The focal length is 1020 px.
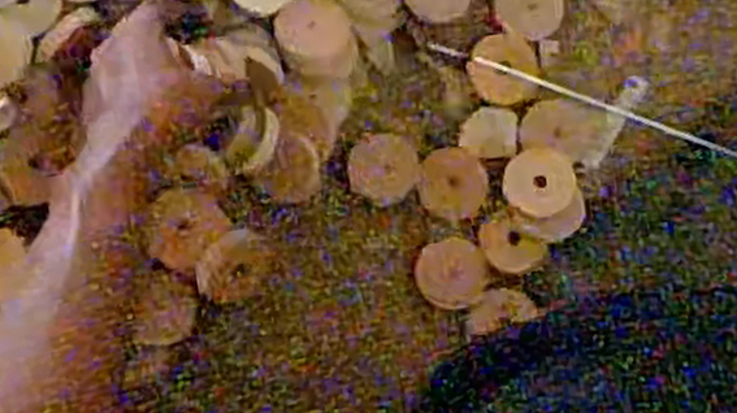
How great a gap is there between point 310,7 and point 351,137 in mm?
96

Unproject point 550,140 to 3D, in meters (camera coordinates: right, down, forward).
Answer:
(0.133, -0.048, 0.741)

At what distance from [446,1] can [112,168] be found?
10.22 inches

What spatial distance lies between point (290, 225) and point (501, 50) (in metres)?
0.199

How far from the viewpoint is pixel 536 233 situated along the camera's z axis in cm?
74.8

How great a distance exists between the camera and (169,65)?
27.18 inches

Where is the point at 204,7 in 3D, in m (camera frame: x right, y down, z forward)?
(-0.110, -0.135, 0.698)

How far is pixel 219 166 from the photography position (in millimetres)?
708

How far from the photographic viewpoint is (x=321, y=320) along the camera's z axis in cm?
73.0

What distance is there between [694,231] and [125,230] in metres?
0.406

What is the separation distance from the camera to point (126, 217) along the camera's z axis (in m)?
0.686

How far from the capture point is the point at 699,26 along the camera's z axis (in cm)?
76.3

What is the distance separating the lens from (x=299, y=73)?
723 mm

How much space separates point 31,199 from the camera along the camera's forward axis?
663 mm

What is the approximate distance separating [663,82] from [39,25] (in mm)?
441

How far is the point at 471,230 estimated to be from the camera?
748 mm

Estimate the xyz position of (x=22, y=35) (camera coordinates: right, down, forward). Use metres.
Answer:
(-0.219, -0.109, 0.664)

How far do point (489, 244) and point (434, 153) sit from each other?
7.8 centimetres
